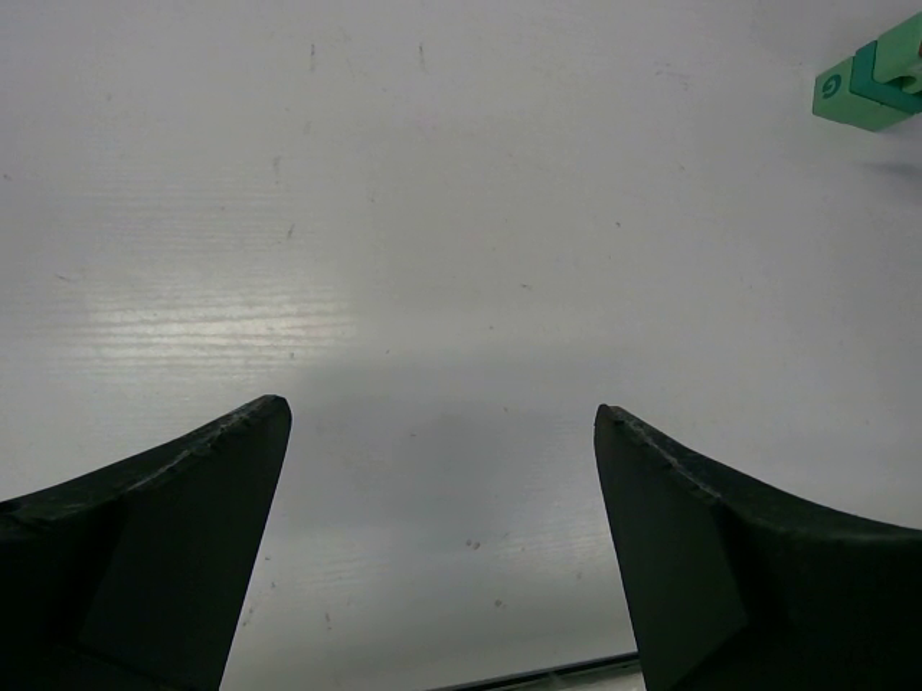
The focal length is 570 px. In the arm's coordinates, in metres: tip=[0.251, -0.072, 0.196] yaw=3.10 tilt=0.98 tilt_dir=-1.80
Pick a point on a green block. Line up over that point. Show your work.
Green block: at (837, 104)
Spot straight below the gripper: (368, 401)
Error right in the picture: about 0.321 m
Error up in the picture: about 0.209 m
Picture right, in the arm's axes = (cos(yaw), sin(yaw)) = (cos(3.10), sin(3.10)) = (-0.999, 0.042)
Picture up, in the arm's axes = (-sin(yaw), cos(yaw)) = (-0.042, -0.999)
Move = error right * picture right + error up * picture up = 0.321 * (-0.999, 0.042) + 0.209 * (-0.042, -0.999) = (-0.329, -0.195) m
New position = tip + move = (0.251, -0.072) + (-0.329, -0.195) = (-0.078, -0.267) m
Length of the move = sqrt((-0.329)^2 + (-0.195)^2) = 0.382 m
Lined up before moving (within 0.02 m)? 0.382 >= 0.02, so no
